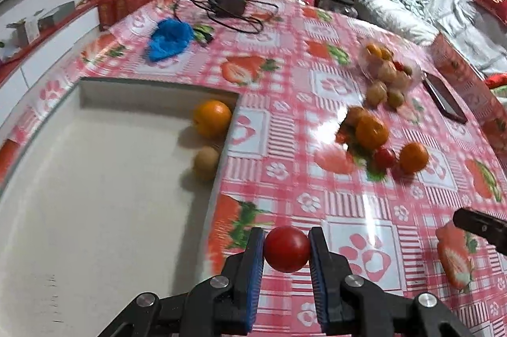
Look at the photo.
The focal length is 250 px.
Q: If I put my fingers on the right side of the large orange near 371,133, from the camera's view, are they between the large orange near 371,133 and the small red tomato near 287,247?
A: no
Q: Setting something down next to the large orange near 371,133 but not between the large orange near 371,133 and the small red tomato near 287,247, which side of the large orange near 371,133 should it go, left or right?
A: right
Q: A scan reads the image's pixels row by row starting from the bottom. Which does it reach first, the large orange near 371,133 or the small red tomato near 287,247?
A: the small red tomato
